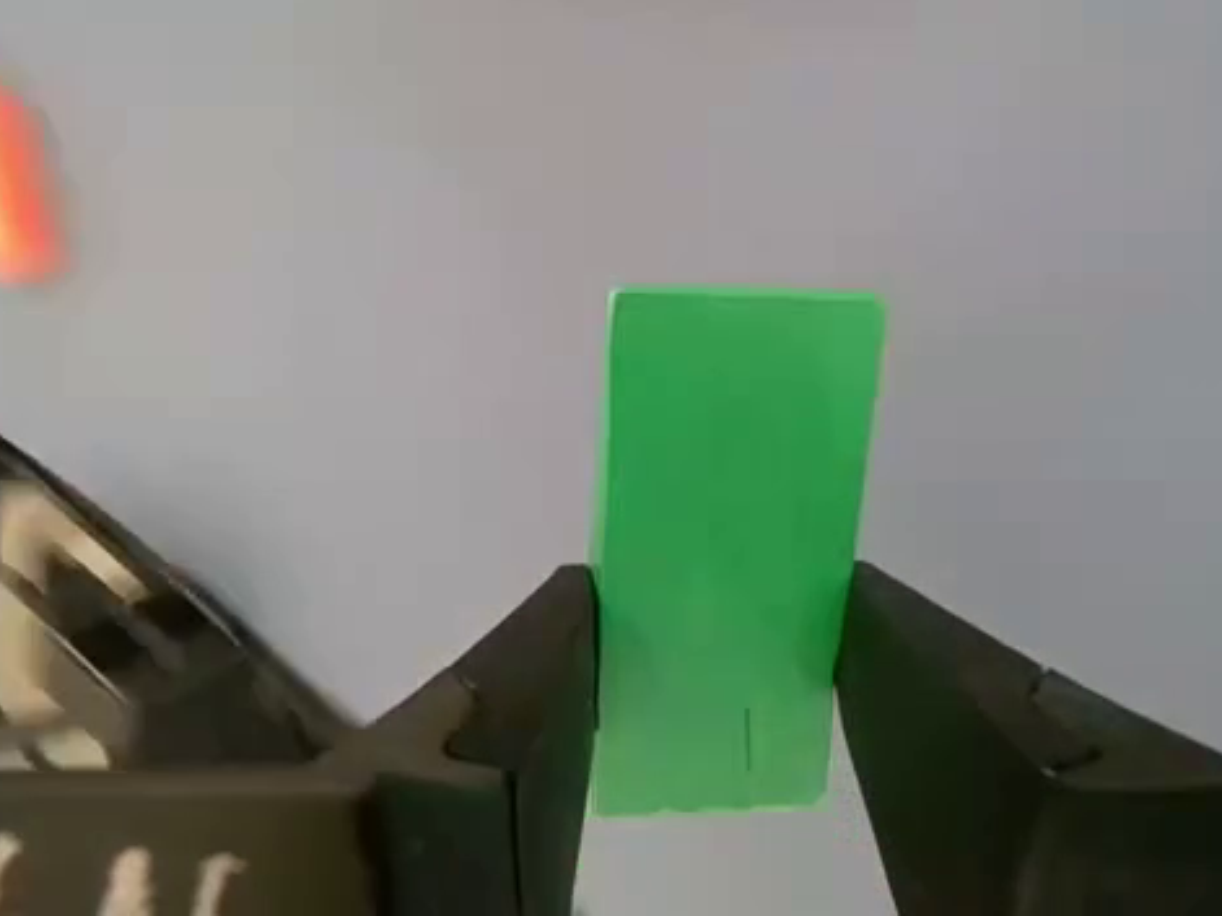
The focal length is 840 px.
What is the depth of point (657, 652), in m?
0.096
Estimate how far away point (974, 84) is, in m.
0.172
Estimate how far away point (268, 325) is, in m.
0.284
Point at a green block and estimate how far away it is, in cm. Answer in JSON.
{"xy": [743, 367], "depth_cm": 9.1}
